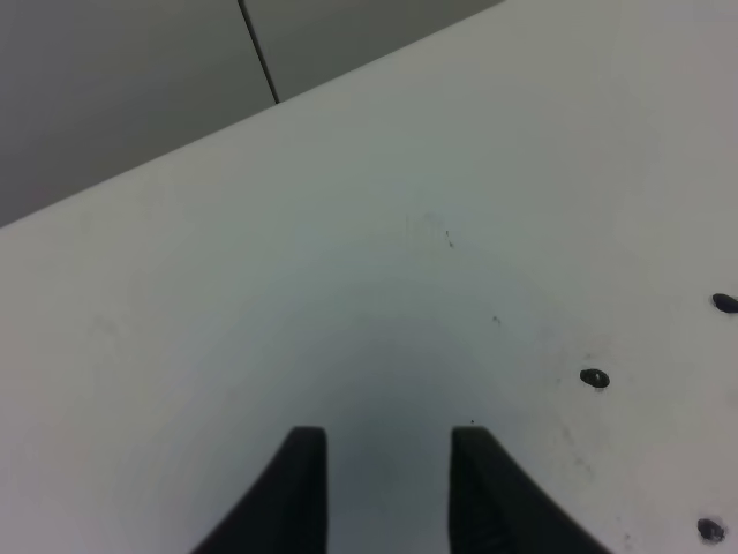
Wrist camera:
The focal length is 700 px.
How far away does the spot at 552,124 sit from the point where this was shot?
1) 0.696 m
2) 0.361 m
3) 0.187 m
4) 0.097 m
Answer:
2
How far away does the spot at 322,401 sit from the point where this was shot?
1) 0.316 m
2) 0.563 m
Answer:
1
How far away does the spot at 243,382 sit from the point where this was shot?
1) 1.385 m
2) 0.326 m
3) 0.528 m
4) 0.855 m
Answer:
2
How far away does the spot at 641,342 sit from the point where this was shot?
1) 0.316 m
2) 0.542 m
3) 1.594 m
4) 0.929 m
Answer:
1
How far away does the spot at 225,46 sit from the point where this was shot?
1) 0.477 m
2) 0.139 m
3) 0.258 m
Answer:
1
